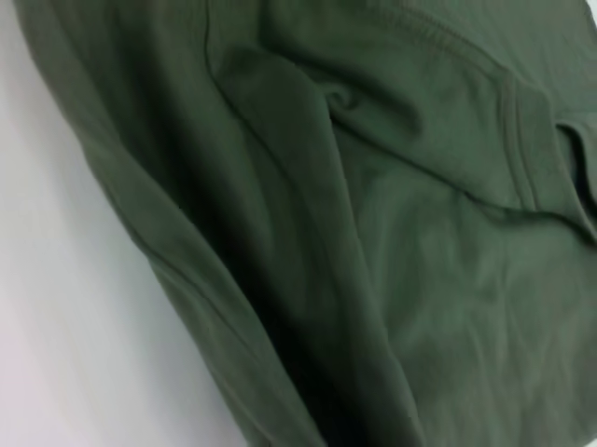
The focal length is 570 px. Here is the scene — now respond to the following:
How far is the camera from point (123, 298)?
18.6 centimetres

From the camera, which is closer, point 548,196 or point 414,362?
point 414,362

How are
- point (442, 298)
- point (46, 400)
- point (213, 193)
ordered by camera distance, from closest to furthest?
point (46, 400) → point (213, 193) → point (442, 298)

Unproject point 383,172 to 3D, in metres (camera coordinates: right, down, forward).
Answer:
(0.045, -0.027, 0.278)

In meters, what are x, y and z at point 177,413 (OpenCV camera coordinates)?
(-0.037, 0.061, 0.186)

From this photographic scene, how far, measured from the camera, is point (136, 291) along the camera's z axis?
0.19 m

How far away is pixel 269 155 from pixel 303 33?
0.216 ft

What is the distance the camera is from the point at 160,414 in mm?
183

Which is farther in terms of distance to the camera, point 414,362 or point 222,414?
point 414,362

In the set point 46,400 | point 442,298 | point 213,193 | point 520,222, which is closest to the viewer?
point 46,400

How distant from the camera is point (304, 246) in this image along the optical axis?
0.23 meters

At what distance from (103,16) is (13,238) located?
0.288 feet

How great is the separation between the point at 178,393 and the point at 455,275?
158 mm

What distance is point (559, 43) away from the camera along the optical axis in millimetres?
444

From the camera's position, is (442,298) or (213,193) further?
(442,298)

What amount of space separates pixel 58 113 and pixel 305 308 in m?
0.11

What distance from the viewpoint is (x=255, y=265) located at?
215 millimetres

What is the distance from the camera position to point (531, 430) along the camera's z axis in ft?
0.94

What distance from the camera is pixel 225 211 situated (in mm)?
213

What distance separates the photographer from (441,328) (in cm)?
26.6

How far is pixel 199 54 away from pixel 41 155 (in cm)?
7.7

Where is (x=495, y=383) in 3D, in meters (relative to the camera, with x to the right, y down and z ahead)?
(0.101, 0.078, 0.284)

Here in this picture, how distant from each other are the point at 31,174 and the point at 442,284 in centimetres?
18.8
